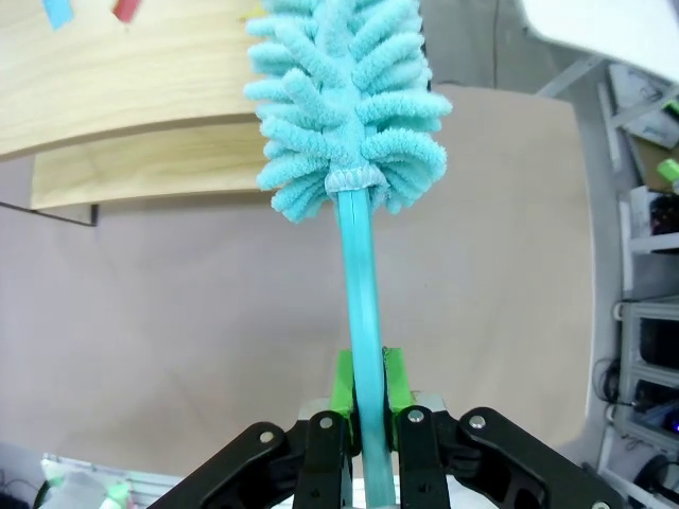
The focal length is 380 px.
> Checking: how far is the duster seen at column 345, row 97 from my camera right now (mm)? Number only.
108
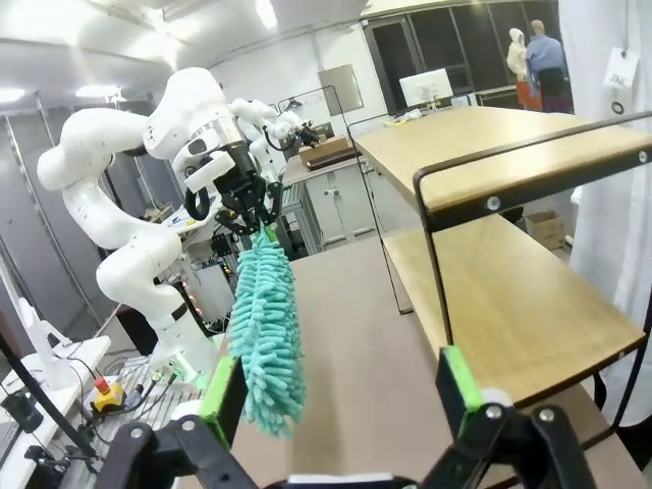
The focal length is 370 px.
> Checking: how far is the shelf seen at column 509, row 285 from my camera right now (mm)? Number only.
393
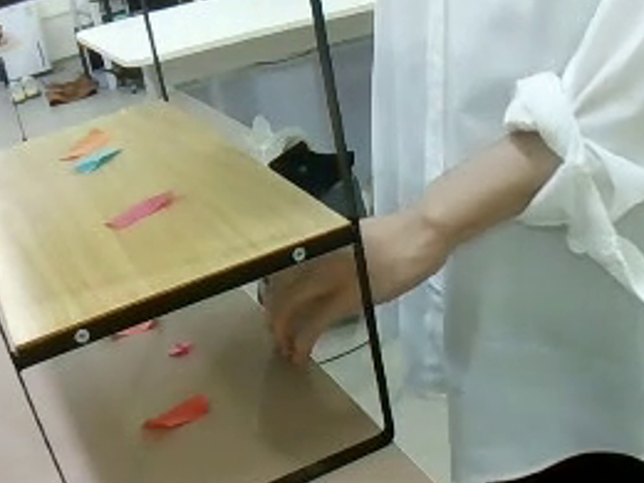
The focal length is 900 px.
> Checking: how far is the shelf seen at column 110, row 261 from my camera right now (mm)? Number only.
520
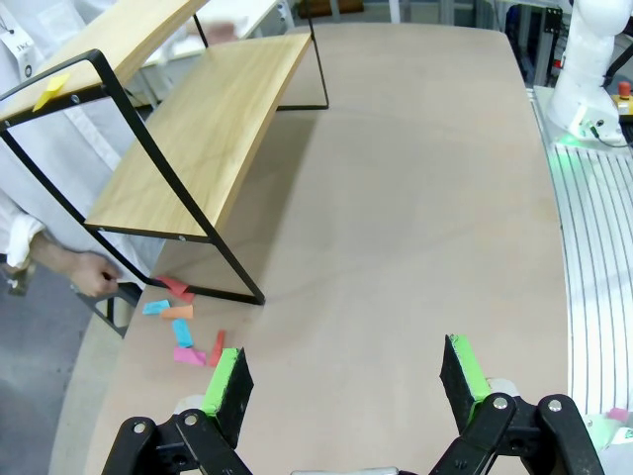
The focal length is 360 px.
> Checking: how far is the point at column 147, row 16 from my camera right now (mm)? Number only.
239
